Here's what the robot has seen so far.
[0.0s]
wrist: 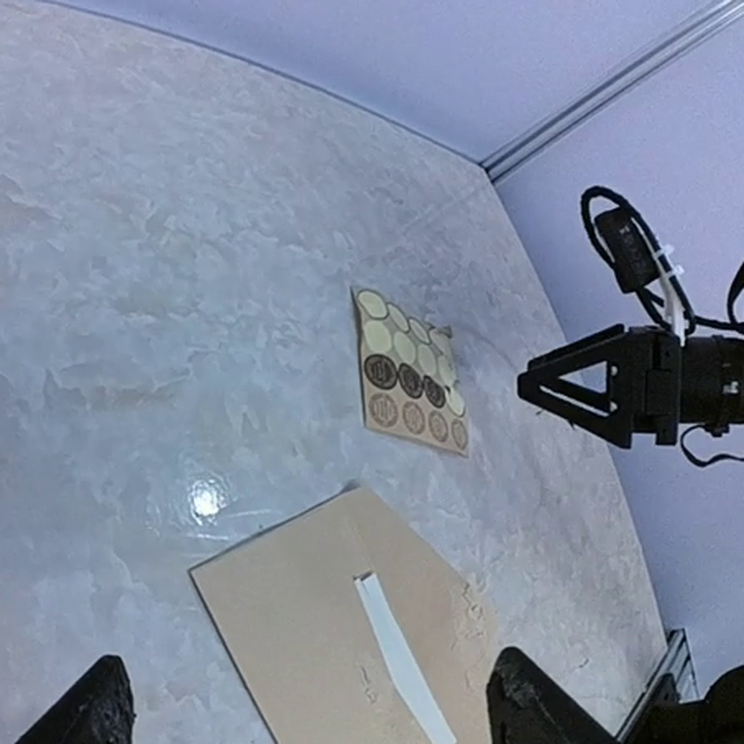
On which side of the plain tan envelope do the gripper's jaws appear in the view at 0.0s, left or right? Right.
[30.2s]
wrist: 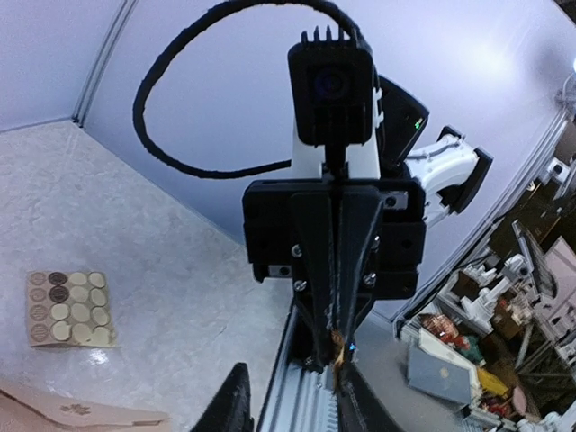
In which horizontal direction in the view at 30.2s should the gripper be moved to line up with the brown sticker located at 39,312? Left.
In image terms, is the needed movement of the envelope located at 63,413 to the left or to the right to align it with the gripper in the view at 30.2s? Right.
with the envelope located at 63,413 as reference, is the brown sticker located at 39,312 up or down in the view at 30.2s Up.
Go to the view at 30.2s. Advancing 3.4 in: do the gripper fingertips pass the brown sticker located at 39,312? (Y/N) N.
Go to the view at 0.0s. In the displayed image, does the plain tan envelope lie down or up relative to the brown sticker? Down.
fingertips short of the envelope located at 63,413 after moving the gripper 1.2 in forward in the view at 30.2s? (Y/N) Y.
